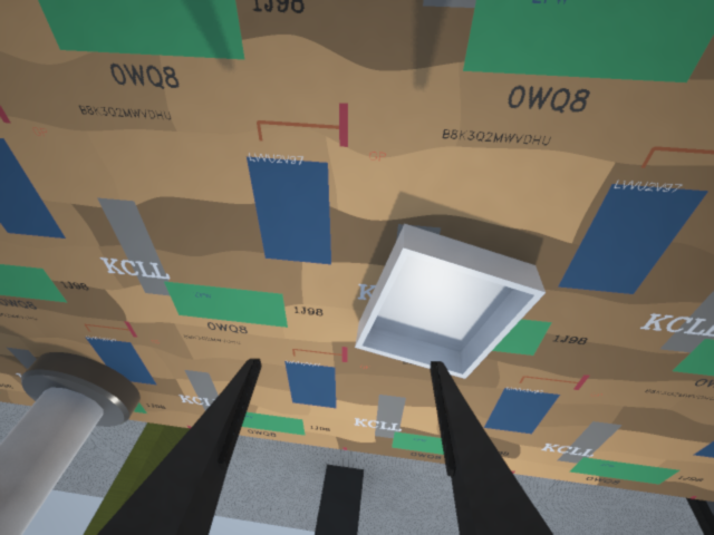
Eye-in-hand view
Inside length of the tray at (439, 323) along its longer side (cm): 7 cm
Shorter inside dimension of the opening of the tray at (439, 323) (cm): 6 cm
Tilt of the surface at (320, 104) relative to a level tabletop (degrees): 0 degrees
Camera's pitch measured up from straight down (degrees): 41 degrees
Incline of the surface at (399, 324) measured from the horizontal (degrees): 0 degrees
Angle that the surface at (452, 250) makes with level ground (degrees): 90 degrees
